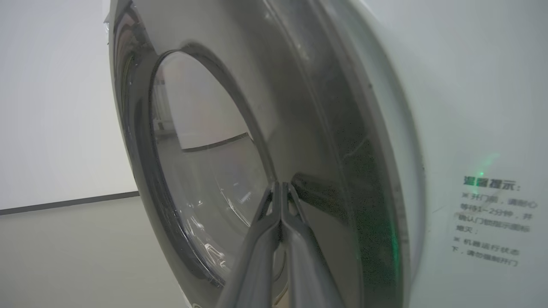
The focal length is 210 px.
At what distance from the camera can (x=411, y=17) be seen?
7.6cm

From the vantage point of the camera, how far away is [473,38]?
0.067 m

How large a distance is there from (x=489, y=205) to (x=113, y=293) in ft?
3.008

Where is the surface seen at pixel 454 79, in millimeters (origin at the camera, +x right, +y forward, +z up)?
(66, 74, 27)

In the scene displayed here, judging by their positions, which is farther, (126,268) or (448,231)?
(126,268)

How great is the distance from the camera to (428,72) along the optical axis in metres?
0.078

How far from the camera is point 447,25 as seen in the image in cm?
7.1

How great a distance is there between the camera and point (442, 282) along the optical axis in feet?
0.307

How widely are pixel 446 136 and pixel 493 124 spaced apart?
0.014 meters

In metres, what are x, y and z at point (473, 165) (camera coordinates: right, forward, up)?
(0.077, 0.077, -0.004)

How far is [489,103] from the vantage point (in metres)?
0.069

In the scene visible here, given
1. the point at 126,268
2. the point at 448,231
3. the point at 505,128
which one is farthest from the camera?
the point at 126,268

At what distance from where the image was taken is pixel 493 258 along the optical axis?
0.079 m

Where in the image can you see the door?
[325,107]

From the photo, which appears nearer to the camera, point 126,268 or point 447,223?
point 447,223

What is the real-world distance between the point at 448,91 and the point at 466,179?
0.035 m

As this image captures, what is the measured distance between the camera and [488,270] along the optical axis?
0.266 feet

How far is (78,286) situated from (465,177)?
102.1cm
